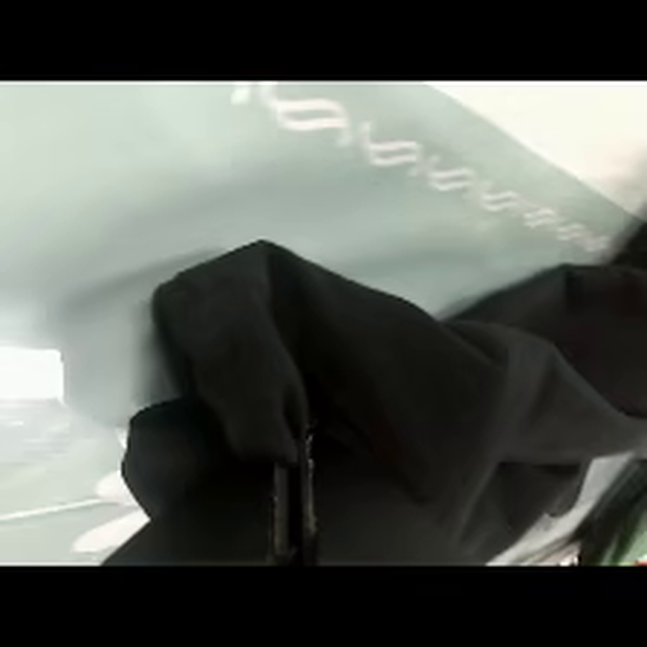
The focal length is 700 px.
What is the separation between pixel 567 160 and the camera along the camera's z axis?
0.268 m

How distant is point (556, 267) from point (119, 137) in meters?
0.238

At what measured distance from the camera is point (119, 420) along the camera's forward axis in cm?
18.5

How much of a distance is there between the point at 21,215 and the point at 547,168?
199mm

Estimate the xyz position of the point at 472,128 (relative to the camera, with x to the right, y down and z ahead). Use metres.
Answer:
(0.053, -0.064, 0.216)

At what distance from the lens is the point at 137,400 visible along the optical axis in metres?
0.186

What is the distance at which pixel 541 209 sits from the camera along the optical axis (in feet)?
0.912

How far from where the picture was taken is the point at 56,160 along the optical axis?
0.433 ft

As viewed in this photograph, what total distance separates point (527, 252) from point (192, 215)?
178 mm

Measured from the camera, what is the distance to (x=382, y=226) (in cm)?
21.5

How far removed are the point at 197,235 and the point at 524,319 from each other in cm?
18.1

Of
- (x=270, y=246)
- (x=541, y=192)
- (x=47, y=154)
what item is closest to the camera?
(x=47, y=154)

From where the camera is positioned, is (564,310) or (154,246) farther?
(564,310)

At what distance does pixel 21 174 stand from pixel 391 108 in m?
0.100

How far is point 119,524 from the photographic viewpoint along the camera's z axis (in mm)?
211

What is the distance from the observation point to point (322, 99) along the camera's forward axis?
6.61 inches

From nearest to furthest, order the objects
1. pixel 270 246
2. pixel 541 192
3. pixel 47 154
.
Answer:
pixel 47 154 → pixel 270 246 → pixel 541 192

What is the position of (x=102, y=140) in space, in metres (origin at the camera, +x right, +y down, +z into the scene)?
(-0.039, -0.038, 0.136)

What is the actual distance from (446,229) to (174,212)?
0.373ft

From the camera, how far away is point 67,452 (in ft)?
0.587

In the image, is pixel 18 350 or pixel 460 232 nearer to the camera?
pixel 18 350

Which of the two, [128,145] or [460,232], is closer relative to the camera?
[128,145]

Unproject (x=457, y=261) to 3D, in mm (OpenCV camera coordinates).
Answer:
(58, -27, 258)
